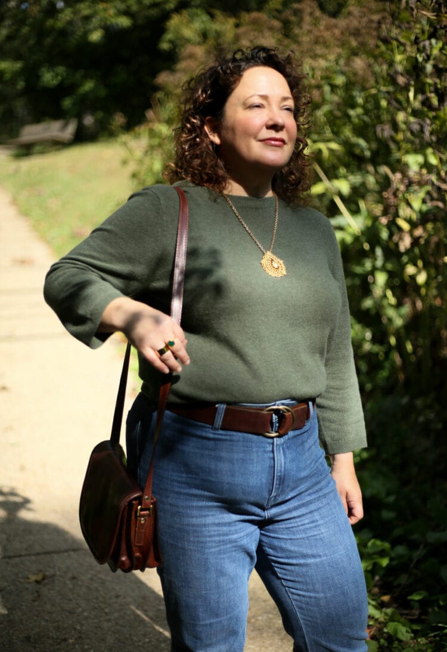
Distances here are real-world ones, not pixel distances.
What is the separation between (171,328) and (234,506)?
499 millimetres

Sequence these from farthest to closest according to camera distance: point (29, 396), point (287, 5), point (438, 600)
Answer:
point (287, 5) → point (29, 396) → point (438, 600)

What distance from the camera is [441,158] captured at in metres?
3.38

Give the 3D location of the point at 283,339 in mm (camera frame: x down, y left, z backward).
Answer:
(33, -145, -1755)

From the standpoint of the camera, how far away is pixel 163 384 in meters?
1.65

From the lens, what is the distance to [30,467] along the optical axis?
4.23m

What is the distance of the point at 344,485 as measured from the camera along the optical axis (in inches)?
81.3

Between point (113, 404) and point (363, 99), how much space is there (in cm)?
270

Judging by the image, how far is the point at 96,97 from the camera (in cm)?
2378

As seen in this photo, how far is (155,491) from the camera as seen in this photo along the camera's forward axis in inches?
69.4

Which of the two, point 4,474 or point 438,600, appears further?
point 4,474

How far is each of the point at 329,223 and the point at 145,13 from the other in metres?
20.7

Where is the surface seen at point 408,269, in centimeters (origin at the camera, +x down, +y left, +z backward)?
(-32, -104, -405)

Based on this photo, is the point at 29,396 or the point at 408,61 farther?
the point at 29,396

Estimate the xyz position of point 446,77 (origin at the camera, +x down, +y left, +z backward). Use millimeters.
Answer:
(-1092, -978, -3182)

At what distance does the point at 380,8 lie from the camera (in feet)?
15.3

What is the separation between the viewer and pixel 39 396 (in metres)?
5.32

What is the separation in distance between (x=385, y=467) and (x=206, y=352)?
98.9 inches

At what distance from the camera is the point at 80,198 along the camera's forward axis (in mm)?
13227

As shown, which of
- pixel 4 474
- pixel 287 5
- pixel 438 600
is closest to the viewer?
pixel 438 600

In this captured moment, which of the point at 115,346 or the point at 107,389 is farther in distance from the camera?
the point at 115,346

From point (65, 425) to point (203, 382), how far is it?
3.32 m

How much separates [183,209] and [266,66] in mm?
512
